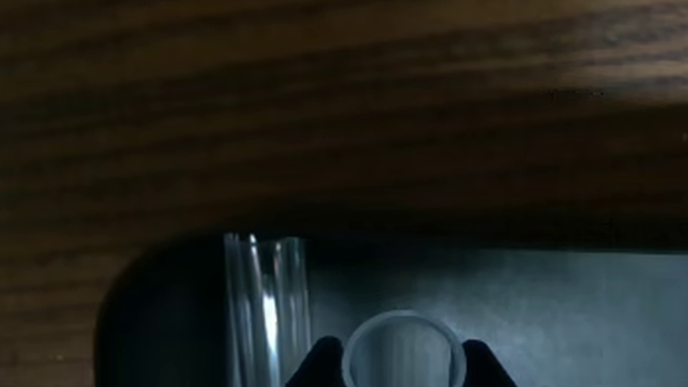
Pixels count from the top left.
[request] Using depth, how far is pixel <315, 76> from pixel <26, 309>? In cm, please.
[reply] 8.9 cm
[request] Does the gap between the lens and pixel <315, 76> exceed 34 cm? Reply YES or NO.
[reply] NO
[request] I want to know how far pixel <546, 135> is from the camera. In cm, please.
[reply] 13.9 cm
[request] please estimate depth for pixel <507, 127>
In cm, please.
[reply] 13.9 cm
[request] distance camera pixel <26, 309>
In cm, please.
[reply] 16.1 cm
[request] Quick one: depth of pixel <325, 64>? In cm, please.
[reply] 14.0 cm
